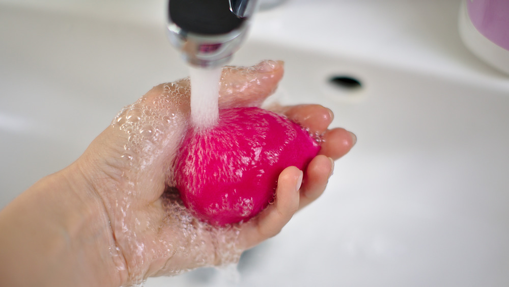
Operator: How long is the sink drain hole at pixel 345,82, as best you can tell? Answer in a sentence.
Robot: Taking its longest dimension, the sink drain hole at pixel 345,82 measures about 2.1cm.
Operator: Give your best guess for how wide the pink makeup sponge is. Answer in a sentence.
Robot: The real width of the pink makeup sponge is roughly 5.0cm.
Operator: depth from camera for the pink makeup sponge
Answer in a sentence.
Robot: Along the camera's viewing axis, the pink makeup sponge is 29.3cm out.
